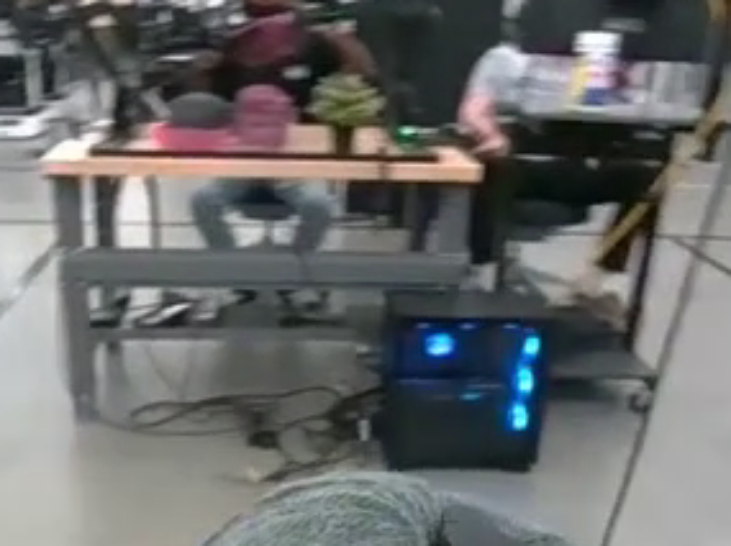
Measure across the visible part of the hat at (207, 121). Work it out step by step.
Physical size ~ 19.5 cm
Endpoints: (165, 121), (232, 121)
Apparent size = 232 - 165 = 67 px
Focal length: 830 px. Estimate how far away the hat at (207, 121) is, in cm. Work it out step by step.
Depth = focal length * physical size / apparent size = 830 * 19.5 / 67 = 241.6 cm
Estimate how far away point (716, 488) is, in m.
2.409
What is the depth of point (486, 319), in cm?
231.8
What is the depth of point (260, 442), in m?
2.577
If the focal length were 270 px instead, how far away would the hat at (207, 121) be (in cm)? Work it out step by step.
Depth = focal length * physical size / apparent size = 270 * 19.5 / 67 = 78.6 cm
